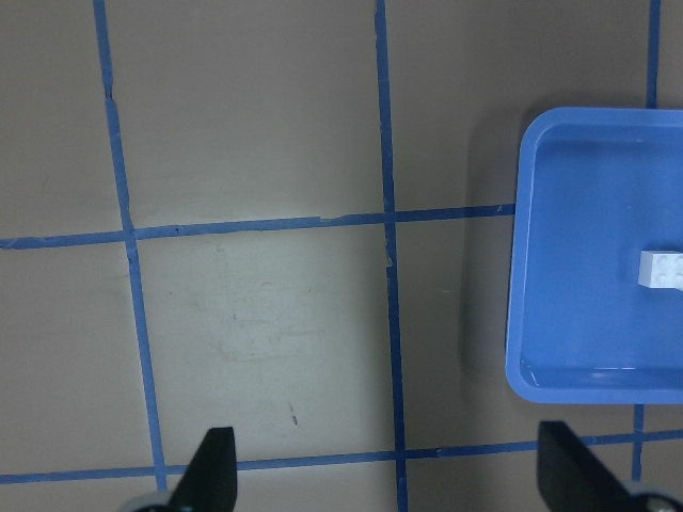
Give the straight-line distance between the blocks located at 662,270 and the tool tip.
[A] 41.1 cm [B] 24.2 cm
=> [A]
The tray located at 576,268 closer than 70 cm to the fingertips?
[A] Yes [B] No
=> [A]
